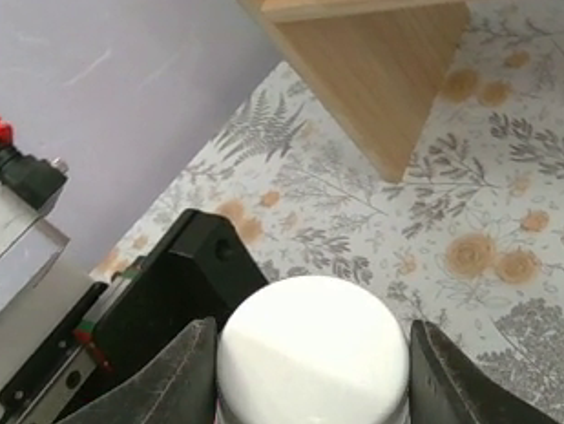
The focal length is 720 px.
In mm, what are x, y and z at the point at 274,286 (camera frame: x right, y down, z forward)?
(-1, 15, 149)

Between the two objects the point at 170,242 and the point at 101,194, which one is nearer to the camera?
the point at 170,242

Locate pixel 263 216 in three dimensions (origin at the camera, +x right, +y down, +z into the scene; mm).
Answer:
(-17, 5, 708)

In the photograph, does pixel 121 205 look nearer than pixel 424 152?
No

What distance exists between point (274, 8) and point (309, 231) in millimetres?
236

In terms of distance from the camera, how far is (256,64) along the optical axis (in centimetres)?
86.4

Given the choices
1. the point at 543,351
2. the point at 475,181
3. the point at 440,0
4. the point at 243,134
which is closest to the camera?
the point at 440,0

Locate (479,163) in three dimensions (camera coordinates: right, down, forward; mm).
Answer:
(164, -40, 590)

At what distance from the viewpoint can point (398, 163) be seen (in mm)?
626

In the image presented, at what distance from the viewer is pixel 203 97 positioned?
846 millimetres

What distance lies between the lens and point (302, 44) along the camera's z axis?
20.32 inches

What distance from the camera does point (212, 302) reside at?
0.823ft

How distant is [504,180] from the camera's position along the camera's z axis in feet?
1.860

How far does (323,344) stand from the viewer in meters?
0.139

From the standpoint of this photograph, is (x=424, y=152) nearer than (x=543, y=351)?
No

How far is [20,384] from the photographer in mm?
219

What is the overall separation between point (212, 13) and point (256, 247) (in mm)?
286

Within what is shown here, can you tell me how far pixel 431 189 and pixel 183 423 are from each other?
0.519m

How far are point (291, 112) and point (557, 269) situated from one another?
14.25 inches

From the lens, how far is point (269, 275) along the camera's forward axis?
0.660 m

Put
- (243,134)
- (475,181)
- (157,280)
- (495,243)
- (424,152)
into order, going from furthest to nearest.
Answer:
(243,134) > (424,152) > (475,181) > (495,243) > (157,280)

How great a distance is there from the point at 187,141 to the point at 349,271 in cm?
32.9

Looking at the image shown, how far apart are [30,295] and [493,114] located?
48.1 centimetres
